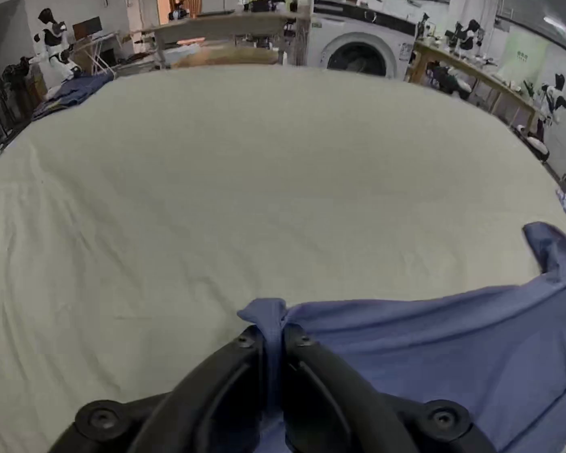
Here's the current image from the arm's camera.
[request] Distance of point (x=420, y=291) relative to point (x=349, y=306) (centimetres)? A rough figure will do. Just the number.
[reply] 10
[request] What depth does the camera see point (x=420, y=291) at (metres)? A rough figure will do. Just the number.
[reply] 0.19
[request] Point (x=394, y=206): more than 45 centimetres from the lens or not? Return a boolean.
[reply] false
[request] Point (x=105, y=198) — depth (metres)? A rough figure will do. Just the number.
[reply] 0.22
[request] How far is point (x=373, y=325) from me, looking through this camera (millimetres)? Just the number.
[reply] 143
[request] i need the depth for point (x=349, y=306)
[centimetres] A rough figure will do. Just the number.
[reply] 14
